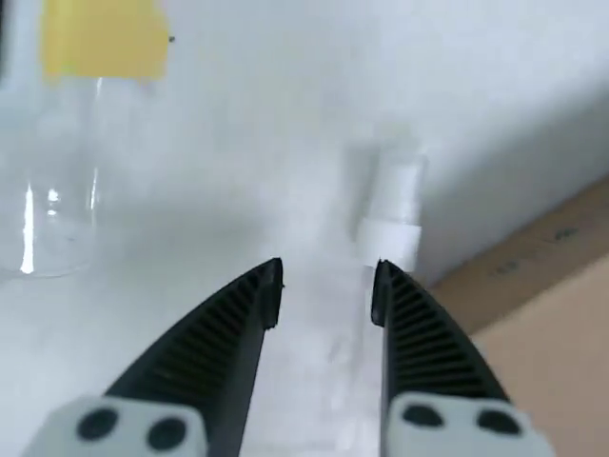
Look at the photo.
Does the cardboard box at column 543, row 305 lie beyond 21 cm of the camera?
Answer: no
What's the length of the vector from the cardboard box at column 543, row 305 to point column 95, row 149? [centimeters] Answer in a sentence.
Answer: The estimated distance from point column 95, row 149 to the cardboard box at column 543, row 305 is 16.2 cm.
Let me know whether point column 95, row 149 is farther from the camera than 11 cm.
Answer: yes
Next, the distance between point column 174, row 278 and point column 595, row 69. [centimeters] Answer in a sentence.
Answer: As the crow flies, point column 174, row 278 to point column 595, row 69 is 19.0 cm.
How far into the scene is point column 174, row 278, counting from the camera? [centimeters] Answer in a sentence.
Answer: From where the picture was taken, point column 174, row 278 is about 16.8 cm away.
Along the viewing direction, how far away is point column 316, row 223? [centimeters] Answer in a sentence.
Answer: Point column 316, row 223 lies at roughly 17.0 cm from the camera.
